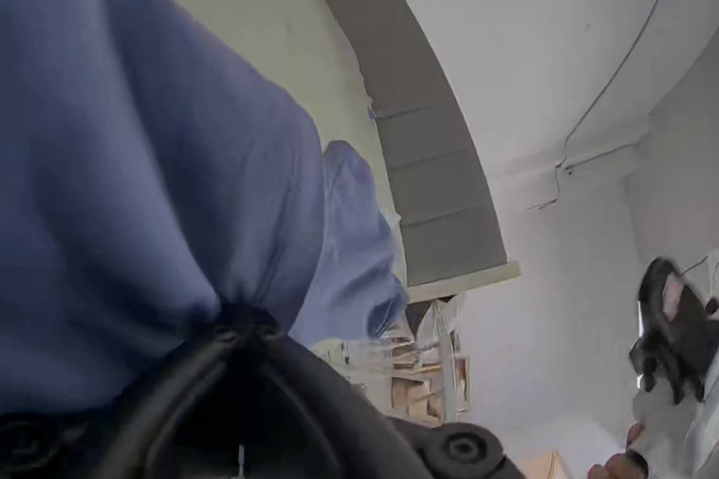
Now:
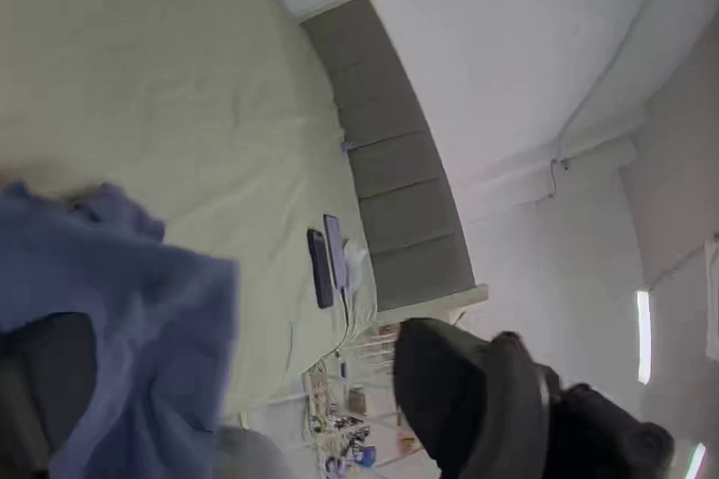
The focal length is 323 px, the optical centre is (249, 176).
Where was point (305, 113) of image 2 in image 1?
[339, 68]
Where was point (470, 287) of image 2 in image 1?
[502, 263]
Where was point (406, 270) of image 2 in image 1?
[436, 241]
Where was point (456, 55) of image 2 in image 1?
[471, 47]
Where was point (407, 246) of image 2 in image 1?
[437, 218]
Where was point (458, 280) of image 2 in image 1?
[489, 255]
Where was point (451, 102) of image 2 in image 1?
[463, 97]
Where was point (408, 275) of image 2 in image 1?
[438, 247]
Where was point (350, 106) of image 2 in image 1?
[376, 77]
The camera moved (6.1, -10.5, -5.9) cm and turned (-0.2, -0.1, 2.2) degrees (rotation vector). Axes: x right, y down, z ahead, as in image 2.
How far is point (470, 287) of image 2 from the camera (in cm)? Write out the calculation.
Same point in image 1: (502, 263)
Lens distortion: too large to triangulate
Depth by eye: about 68.9 cm
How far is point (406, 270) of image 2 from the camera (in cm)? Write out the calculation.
Same point in image 1: (436, 241)
Lens distortion: too large to triangulate
Depth by eye: about 78.7 cm
